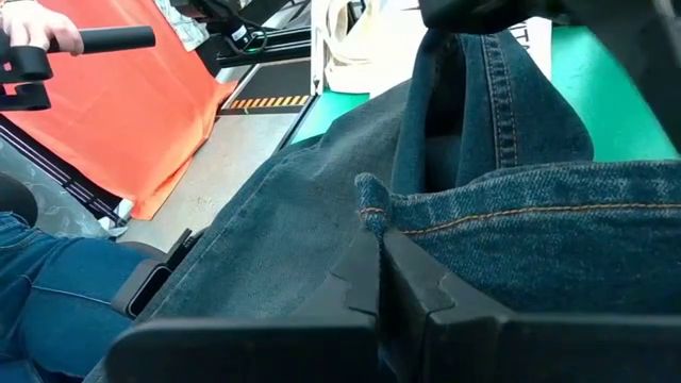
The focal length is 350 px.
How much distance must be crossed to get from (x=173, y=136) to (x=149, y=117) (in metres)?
0.18

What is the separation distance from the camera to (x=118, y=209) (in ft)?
6.62

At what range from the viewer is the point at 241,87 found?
2.55 m

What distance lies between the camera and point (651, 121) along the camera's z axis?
0.948 ft

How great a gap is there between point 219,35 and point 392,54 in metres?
0.36

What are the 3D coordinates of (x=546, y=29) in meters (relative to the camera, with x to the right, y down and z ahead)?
(0.235, -0.184, 0.383)

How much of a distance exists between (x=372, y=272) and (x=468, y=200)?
0.06 m

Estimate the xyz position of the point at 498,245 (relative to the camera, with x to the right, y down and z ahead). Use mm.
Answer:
(53, 17, 113)

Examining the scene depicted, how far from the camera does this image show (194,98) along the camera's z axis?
90.43 inches

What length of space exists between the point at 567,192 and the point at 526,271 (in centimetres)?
2.9

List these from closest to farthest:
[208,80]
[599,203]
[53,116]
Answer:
[599,203], [53,116], [208,80]

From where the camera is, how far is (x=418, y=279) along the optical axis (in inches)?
2.78

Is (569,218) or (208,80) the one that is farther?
(208,80)

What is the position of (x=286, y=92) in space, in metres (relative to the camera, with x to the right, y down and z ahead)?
(-0.336, -0.660, 2.258)

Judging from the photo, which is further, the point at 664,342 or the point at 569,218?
the point at 569,218

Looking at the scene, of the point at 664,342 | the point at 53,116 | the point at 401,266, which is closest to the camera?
the point at 664,342

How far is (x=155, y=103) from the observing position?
79.01 inches

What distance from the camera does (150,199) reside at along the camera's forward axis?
2.05m

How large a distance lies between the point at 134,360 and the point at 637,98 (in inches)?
16.32

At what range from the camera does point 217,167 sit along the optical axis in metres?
2.00

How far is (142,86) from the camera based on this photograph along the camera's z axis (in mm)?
1928

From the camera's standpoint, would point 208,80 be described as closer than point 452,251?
No

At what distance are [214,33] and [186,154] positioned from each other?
1692 mm
